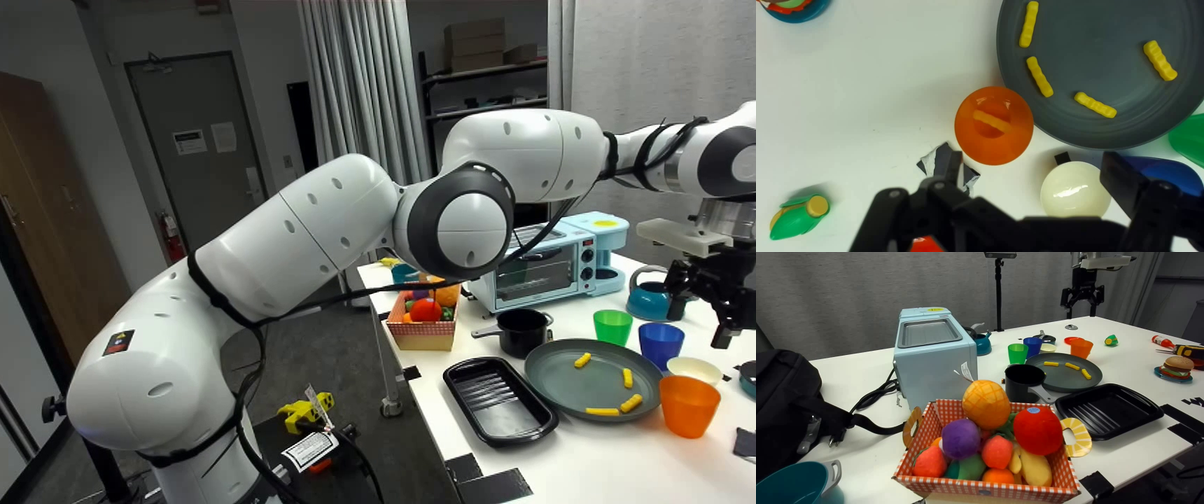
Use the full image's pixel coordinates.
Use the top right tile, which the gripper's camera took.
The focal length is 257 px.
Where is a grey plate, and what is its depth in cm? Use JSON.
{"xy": [1092, 52], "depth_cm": 31.5}
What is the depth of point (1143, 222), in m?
0.09
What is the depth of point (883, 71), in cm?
32.6
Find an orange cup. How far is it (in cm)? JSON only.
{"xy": [994, 150], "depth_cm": 25.5}
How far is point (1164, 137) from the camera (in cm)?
33.4
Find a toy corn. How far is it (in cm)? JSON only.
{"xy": [799, 217], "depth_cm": 30.7}
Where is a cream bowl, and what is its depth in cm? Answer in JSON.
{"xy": [1076, 190], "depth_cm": 32.3}
